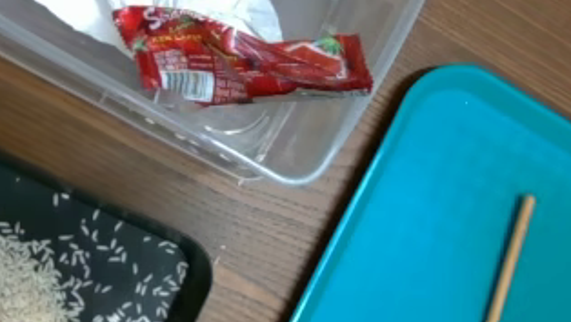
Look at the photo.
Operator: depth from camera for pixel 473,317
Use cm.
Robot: 42.0 cm
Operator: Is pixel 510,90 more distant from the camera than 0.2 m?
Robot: Yes
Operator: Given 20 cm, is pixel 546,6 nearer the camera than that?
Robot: No
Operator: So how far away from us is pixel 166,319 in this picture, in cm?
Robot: 36.4 cm
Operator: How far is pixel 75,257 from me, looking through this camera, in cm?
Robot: 35.0 cm
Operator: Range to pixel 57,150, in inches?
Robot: 13.9 in
